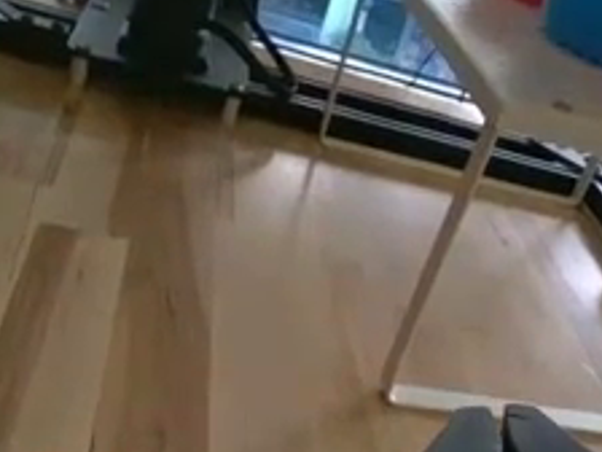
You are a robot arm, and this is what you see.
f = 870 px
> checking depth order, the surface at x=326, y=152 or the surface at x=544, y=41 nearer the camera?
surface at x=544, y=41
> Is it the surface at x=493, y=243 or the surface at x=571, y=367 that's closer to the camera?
surface at x=571, y=367
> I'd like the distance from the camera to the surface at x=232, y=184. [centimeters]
56.9
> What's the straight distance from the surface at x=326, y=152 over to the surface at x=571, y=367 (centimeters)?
25.8
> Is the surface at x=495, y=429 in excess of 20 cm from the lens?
no
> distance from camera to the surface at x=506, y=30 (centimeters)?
46.1
